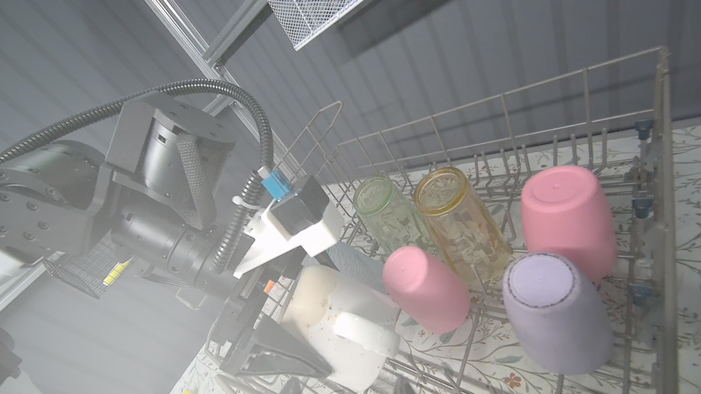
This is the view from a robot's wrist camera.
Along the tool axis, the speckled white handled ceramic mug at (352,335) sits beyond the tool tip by 91 mm.
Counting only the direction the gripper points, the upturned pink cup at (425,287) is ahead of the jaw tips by 179 mm.
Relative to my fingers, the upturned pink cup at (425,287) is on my right.
